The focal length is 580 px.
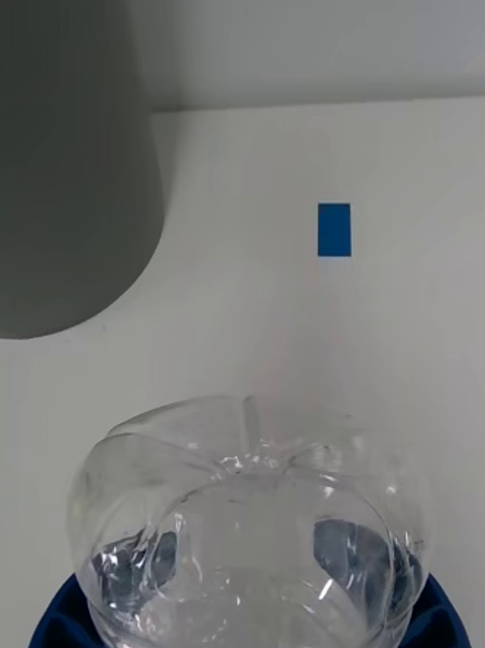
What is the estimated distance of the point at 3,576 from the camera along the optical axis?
25.9cm

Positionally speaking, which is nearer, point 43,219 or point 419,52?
point 43,219

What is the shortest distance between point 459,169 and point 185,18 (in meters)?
0.184

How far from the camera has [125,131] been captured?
0.855ft

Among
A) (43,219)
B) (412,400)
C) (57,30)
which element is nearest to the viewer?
(57,30)

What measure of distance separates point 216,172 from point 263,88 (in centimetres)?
7.1

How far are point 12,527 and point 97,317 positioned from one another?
0.117 metres

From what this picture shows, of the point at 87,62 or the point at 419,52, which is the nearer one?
the point at 87,62

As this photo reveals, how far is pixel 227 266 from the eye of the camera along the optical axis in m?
0.330

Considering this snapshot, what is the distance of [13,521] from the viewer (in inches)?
10.66

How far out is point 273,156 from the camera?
36.5 cm

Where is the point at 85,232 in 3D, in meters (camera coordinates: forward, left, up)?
(0.268, 0.072, 0.042)

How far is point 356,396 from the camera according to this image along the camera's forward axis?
28.7cm

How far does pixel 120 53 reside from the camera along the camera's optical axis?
23.9 centimetres

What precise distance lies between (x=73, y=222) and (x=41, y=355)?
90 mm

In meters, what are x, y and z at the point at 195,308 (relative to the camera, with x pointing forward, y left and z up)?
(0.318, 0.026, 0.008)

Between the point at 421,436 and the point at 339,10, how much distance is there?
0.797ft

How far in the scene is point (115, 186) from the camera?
27.1 cm

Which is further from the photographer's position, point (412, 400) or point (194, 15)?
point (194, 15)

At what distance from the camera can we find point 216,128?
381mm

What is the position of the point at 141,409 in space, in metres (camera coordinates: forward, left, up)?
(0.293, 0.052, -0.044)

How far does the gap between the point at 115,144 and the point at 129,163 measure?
0.021m

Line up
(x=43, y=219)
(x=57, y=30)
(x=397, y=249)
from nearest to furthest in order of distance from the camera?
1. (x=57, y=30)
2. (x=43, y=219)
3. (x=397, y=249)
